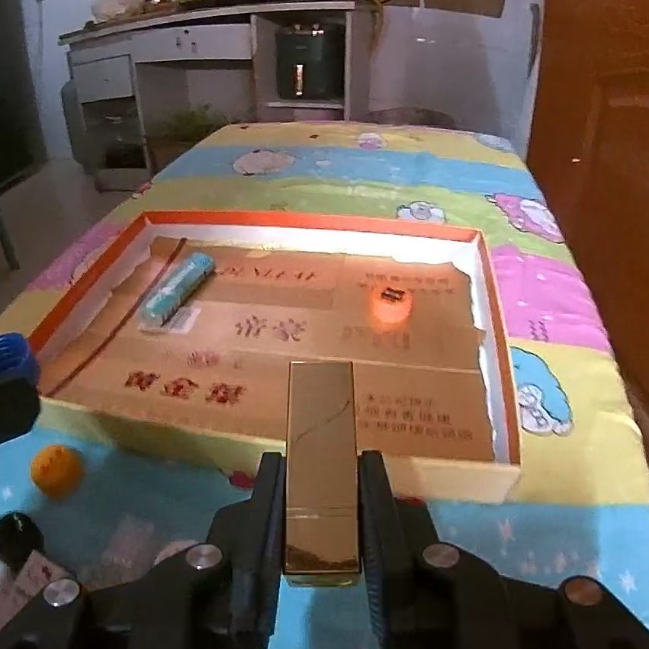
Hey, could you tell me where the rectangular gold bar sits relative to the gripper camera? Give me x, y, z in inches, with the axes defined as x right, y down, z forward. [0.0, 1.1, 4.5]
